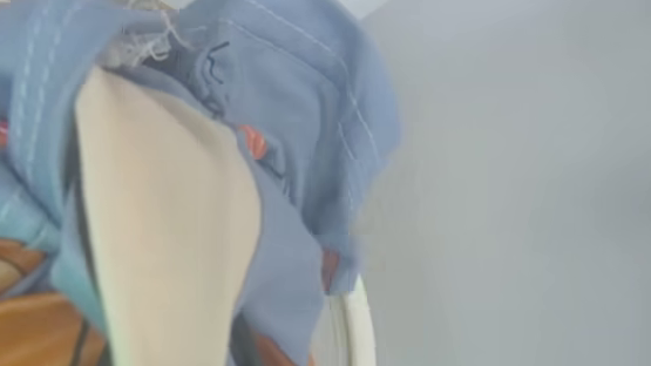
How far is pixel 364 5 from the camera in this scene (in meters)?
0.32

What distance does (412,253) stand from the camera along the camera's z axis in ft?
1.39

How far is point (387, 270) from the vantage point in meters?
0.41

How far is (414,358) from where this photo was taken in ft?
1.31

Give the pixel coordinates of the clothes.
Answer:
(163, 255)

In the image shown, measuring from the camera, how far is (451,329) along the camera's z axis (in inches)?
16.70

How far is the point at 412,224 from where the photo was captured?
432mm
